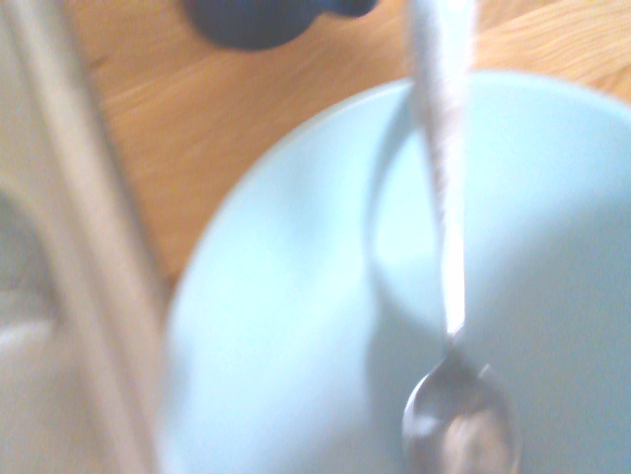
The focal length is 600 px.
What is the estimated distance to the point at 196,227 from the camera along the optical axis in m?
0.319

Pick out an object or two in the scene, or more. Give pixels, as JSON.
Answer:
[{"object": "spoon", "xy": [455, 326]}]
